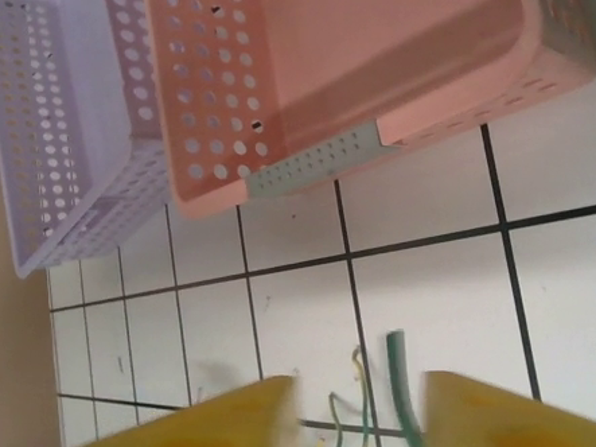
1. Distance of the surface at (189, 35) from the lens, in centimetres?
Around 31.5 cm.
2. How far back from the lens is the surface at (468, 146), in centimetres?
About 25.0 cm from the camera.
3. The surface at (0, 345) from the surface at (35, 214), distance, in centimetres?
I'd say 28.2 cm.
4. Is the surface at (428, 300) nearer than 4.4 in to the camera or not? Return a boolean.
false
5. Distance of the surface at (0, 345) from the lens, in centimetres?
Close to 71.5 cm.
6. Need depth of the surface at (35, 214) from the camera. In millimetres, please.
That's 525 mm.
